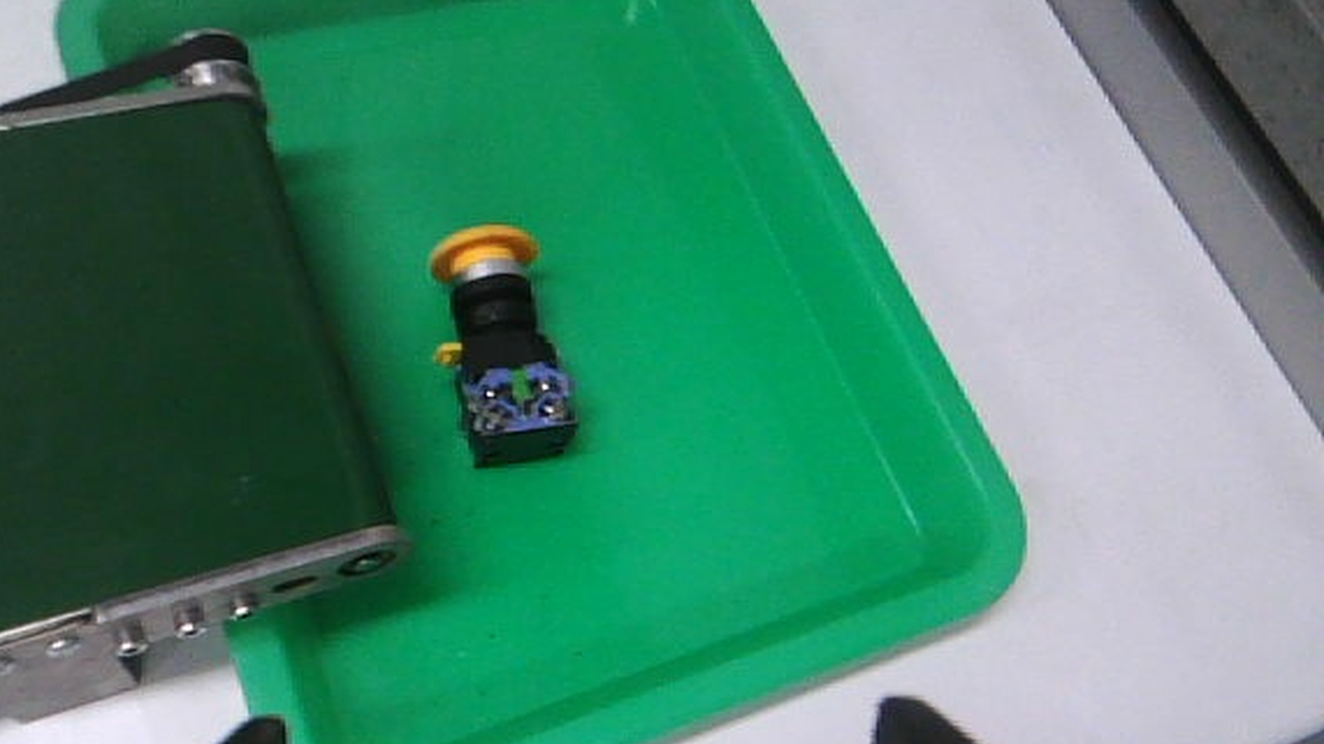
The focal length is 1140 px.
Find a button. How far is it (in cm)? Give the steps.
Position in the image: (502, 348)
Edge pixels: (468, 228), (529, 461)
Size in pixels = sqrt((529 - 468)^2 + (461 - 228)^2) = 241 px
True size: about 8.1 cm
Distance = focal length * true size / size in pixels = 1140 * 8.1 / 241 = 38.3 cm
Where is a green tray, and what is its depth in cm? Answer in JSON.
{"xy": [861, 450], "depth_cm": 42.5}
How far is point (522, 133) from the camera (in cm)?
45.6
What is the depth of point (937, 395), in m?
0.40
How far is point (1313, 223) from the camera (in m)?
0.47
